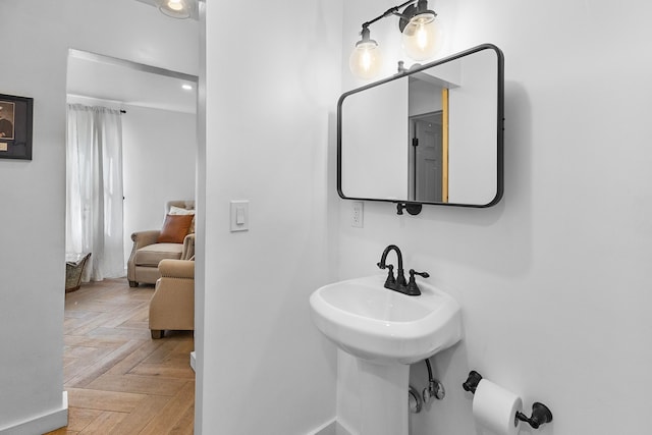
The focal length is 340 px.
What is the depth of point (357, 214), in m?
1.615
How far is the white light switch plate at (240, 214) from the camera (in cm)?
136.5
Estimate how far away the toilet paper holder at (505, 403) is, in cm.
97.1
